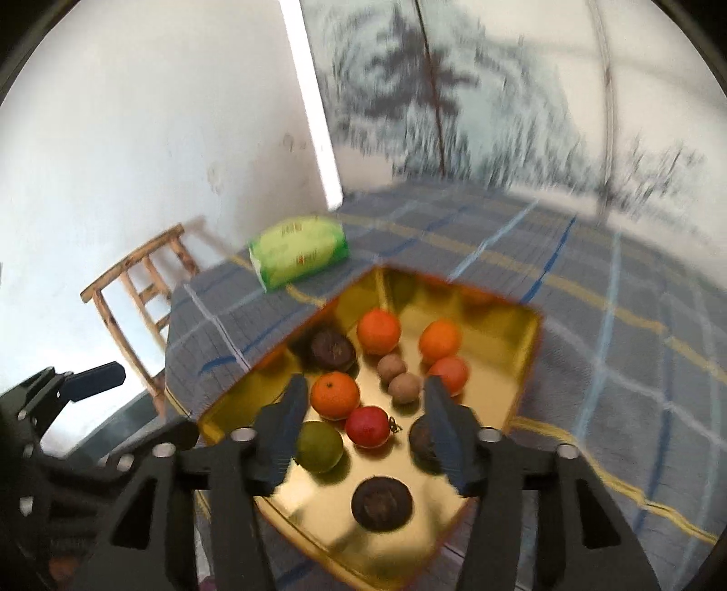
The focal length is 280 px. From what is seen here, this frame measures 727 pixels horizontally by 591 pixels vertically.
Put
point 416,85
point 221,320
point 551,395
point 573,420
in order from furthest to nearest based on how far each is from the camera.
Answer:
point 416,85 > point 221,320 > point 551,395 > point 573,420

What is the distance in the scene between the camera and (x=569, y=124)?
1.418 feet

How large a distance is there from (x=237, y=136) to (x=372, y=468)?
1.087 m

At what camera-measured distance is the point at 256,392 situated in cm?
20.8

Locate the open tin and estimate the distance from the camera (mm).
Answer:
[514,327], 228 mm

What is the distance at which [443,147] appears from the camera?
722 mm

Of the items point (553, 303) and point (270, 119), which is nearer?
point (553, 303)

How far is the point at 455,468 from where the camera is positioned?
7.0cm

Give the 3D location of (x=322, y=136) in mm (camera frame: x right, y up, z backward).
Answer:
(-172, 709, -991)

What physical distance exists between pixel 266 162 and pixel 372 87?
0.490 meters

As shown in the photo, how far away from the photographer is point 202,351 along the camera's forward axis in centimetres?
26.7

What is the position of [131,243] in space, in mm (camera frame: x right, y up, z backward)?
(-809, 223, -701)

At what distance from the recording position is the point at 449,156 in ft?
2.390

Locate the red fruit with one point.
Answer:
[368, 426]

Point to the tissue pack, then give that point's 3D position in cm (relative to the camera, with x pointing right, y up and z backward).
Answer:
(298, 257), at (-8.8, 6.8, -36.1)

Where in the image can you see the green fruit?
[319,447]

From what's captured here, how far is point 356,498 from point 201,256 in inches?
40.45

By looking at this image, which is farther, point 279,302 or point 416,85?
point 416,85

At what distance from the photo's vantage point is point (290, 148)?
3.203ft

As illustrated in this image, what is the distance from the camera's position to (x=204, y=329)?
0.973 ft
